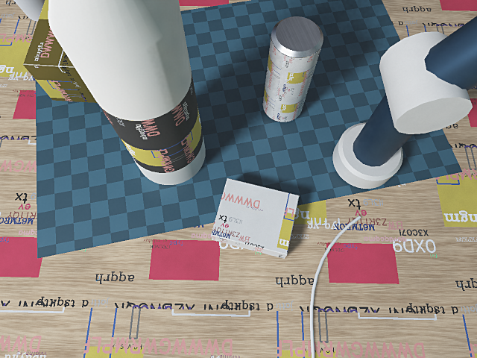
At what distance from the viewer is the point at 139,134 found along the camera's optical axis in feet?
1.07

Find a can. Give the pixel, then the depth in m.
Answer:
(291, 66), 0.372 m

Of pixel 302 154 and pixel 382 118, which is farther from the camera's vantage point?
pixel 302 154

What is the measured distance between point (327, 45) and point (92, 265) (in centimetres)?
43.3

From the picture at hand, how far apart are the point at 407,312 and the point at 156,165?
0.32 metres

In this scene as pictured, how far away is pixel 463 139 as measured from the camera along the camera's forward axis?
0.47 metres

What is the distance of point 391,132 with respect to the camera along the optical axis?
348mm

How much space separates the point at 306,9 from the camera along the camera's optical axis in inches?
21.73

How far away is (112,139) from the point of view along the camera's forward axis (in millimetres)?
469

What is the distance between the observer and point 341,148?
42.9 centimetres

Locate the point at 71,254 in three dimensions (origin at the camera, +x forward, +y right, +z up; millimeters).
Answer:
(416, -193, -87)

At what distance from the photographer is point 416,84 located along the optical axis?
0.935 ft

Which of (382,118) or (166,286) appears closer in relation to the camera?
(382,118)

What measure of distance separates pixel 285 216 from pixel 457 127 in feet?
0.89

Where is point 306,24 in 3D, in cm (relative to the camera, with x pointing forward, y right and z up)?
(36.8, 6.9, 15.7)

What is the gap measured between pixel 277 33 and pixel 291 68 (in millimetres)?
37

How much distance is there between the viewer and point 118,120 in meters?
0.31

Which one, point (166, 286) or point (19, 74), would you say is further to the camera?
point (19, 74)
